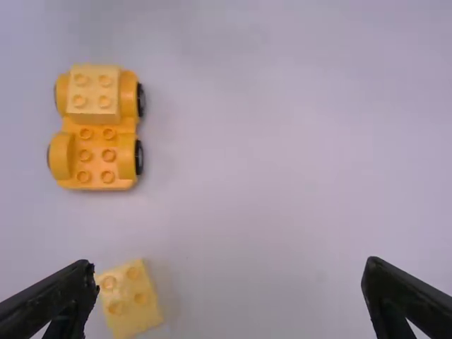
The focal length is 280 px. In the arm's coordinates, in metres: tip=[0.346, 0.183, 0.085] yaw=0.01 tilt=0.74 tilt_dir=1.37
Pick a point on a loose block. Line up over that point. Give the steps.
Loose block: pixel (131, 297)
Going straight down, the gripper lands at: (199, 260)
Gap right in the image ~ -0.046 m
Gap up in the image ~ -0.022 m
Image right, in the arm's axes = (cos(yaw), sin(yaw)) = (cos(0.01), sin(0.01)) = (1.000, 0.010)
Image up, in the arm's axes = (-sin(yaw), cos(yaw)) = (-0.010, 1.000)
Move = gap right * image right + gap up * image up = -0.046 * (1.000, 0.010) + (-0.022) * (-0.010, 1.000) = (-0.046, -0.022) m
Goal = tip + move = (0.346, 0.183) + (-0.046, -0.022) = (0.300, 0.161) m
Length of the move = sqrt((-0.046)**2 + (-0.022)**2) = 0.051 m
Already lined up (within 0.02 m)? 0.051 >= 0.02, so no
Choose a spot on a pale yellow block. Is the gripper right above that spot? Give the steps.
Pale yellow block: pixel (94, 95)
Going straight down, the gripper lands at: (199, 260)
Gap right in the image ~ -0.078 m
Gap up in the image ~ 0.110 m
Image right, in the arm's axes = (cos(yaw), sin(yaw)) = (cos(0.01), sin(0.01)) = (1.000, 0.010)
Image up, in the arm's axes = (-sin(yaw), cos(yaw)) = (-0.010, 1.000)
Move = gap right * image right + gap up * image up = -0.078 * (1.000, 0.010) + 0.110 * (-0.010, 1.000) = (-0.079, 0.109) m
Goal = tip + move = (0.346, 0.183) + (-0.079, 0.109) = (0.267, 0.292) m
Length of the move = sqrt((-0.079)**2 + 0.109**2) = 0.135 m
Lined up (within 0.02 m)? 0.135 >= 0.02, so no
